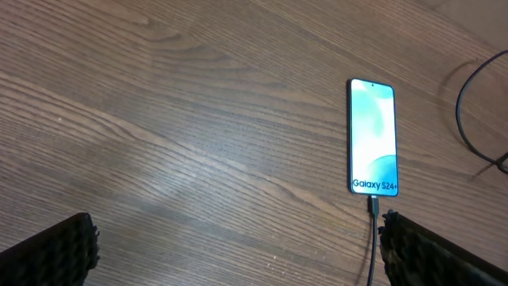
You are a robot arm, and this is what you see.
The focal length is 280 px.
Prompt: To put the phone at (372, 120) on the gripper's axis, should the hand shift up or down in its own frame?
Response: down

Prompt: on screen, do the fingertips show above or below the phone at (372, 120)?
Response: below

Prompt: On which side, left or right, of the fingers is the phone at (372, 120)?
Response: right

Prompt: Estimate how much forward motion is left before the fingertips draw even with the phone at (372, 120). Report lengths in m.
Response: approximately 0.282 metres

